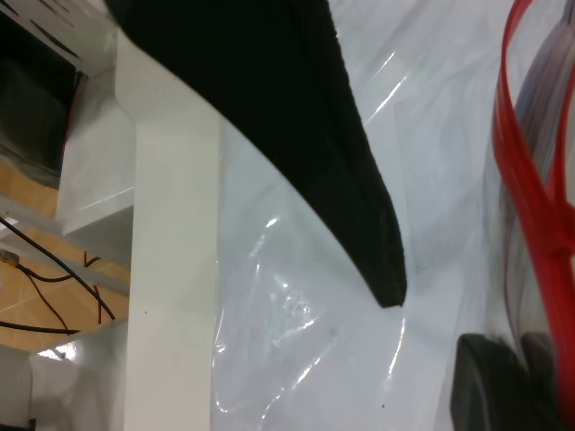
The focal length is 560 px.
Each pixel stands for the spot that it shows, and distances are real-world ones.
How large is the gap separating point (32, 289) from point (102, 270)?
1.470 ft

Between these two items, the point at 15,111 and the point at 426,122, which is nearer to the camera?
the point at 426,122

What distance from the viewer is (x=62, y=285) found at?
1.610 metres

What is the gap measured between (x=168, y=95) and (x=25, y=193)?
1.466m

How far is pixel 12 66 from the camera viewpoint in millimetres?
1076

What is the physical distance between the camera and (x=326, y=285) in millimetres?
269

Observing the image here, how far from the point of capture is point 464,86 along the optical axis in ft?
0.889

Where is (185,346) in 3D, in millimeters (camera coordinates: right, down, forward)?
(-55, 71, 305)

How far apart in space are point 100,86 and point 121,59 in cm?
71.7

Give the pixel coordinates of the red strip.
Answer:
[539, 205]

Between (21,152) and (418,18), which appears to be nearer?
(418,18)

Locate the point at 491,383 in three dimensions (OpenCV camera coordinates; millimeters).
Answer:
(36, 30, 101)

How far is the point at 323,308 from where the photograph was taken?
0.265 metres

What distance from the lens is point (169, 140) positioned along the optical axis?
1.252 feet

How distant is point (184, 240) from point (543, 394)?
0.814 feet

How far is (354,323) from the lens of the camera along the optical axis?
0.253 metres

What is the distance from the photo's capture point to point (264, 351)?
27.5 cm
